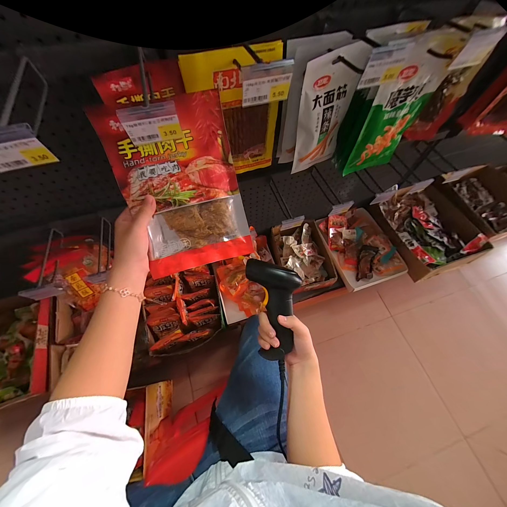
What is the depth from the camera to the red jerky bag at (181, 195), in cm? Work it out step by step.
Edge pixels: (153, 102), (191, 269)
True size across the view ≈ 24.4 cm
Size in pixels = √((191 − 153)² + (269 − 102)²) = 171 px
Focal length ≈ 210 px
Depth = focal length × true size ÷ size in pixels = 210 × 24.4 ÷ 171 = 30.0 cm
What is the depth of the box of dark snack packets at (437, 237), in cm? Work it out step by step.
Edge pixels: (393, 189), (445, 270)
True size across the view ≈ 42.6 cm
Size in pixels = √((445 − 393)² + (270 − 189)²) = 96 px
Depth = focal length × true size ÷ size in pixels = 210 × 42.6 ÷ 96 = 93.2 cm
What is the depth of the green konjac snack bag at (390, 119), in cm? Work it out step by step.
Edge pixels: (431, 48), (346, 175)
True size across the view ≈ 33.4 cm
Size in pixels = √((431 − 346)² + (175 − 48)²) = 153 px
Depth = focal length × true size ÷ size in pixels = 210 × 33.4 ÷ 153 = 45.8 cm
